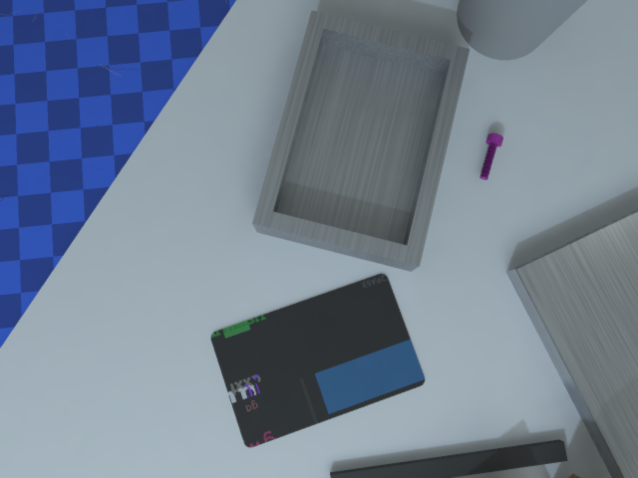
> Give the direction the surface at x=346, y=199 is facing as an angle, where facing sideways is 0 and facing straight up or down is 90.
90°
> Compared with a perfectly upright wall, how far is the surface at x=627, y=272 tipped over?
90°
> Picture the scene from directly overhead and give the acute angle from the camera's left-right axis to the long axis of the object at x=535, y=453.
8°
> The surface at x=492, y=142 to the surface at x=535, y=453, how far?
14.2 centimetres
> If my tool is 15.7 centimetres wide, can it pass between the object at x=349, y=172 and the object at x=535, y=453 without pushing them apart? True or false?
false
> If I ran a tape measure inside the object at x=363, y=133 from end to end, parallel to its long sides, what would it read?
8.8 centimetres
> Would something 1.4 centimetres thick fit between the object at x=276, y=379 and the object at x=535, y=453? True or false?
true
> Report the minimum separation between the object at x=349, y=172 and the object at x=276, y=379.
0.4 centimetres
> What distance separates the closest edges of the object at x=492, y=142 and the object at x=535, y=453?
12.1 centimetres
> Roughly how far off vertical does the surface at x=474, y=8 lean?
5°
